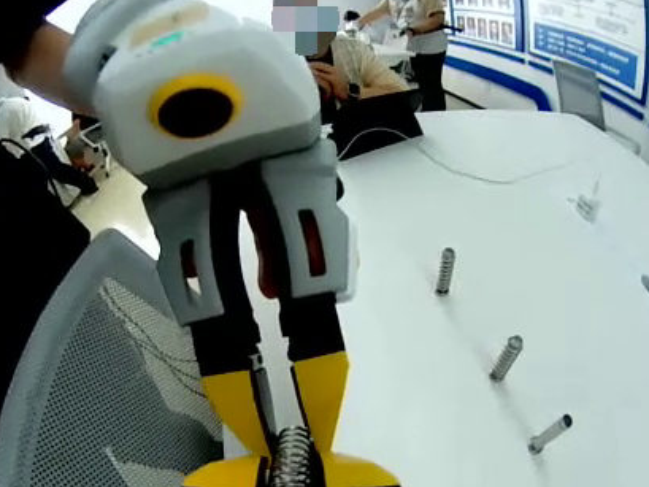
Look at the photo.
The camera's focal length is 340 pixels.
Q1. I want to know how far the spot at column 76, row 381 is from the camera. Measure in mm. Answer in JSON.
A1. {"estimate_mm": 195}

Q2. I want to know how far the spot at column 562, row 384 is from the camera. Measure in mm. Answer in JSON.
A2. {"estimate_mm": 242}

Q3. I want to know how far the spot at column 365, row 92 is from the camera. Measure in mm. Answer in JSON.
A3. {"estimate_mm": 896}

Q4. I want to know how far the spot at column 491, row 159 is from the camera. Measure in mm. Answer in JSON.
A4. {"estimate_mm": 597}

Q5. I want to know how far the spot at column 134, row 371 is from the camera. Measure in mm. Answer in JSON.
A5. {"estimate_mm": 251}

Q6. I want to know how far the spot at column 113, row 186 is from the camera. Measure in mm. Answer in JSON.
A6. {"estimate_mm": 2813}

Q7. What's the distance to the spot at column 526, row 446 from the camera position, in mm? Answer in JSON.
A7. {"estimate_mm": 207}

